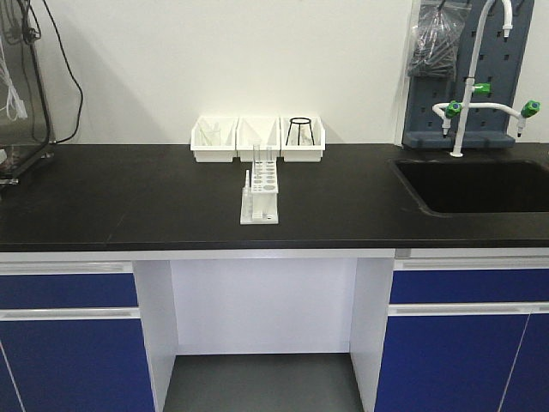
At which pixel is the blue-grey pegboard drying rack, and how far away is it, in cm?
(499, 57), 154.9 cm
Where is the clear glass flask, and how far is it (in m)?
(300, 134), 1.603 m
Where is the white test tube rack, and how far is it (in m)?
(260, 196), 1.092 m
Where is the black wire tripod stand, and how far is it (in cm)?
(299, 124), 162.9 cm
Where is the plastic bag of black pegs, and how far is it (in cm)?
(438, 24), 149.2 cm
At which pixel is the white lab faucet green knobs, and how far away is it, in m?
(445, 114), 1.338 m
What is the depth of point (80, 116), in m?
1.65
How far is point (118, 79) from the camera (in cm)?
161.0
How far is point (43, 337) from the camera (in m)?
1.18
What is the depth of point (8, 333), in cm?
115.2
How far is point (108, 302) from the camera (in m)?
1.13
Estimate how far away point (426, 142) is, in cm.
159.5
